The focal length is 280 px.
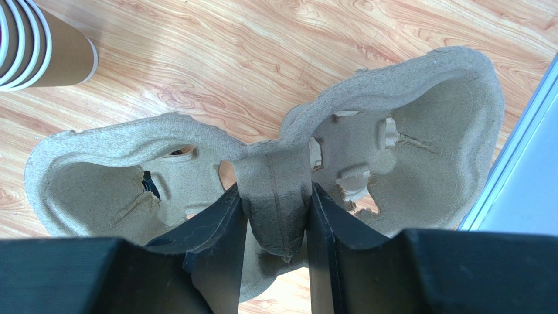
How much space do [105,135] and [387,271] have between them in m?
0.108

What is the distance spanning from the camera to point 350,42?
1.087 feet

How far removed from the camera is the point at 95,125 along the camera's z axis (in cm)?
34.2

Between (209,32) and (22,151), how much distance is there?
0.276 metres

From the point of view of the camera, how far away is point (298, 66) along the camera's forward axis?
335mm

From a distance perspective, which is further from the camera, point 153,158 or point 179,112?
point 179,112

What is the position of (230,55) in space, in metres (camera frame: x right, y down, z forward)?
(-0.053, -0.119, 0.331)

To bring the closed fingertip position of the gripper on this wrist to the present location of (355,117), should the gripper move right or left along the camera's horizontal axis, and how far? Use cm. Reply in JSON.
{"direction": "right", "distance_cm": 4.2}

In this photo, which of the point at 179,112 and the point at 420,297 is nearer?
the point at 420,297

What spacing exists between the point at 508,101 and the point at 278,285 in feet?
1.244

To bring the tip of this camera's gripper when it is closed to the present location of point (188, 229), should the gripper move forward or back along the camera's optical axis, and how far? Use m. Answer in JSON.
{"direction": "back", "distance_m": 0.066}

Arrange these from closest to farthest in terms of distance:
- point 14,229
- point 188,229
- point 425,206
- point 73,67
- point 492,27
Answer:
1. point 188,229
2. point 425,206
3. point 73,67
4. point 492,27
5. point 14,229

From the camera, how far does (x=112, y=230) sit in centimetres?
14.3

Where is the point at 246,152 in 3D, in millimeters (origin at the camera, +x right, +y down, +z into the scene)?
(-11, -1, 110)

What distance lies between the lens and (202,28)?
1.069 ft

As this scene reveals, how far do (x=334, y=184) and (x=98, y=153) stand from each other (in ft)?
0.385

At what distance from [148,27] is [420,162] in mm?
323

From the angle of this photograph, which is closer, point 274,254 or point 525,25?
point 274,254

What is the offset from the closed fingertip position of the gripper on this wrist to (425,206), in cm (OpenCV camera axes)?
(8.2, 1.0, 0.2)

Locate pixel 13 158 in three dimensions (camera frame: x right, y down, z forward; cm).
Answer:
(-32.6, 0.4, 34.7)

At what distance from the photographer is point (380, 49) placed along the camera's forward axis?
0.333 meters

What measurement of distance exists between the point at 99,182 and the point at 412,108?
6.33 inches

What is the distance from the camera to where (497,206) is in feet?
1.296

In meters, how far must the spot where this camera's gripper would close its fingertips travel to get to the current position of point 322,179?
0.028

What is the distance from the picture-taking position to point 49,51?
0.788ft

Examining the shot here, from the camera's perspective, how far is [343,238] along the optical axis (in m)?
0.074

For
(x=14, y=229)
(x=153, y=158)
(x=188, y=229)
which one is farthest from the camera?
(x=14, y=229)
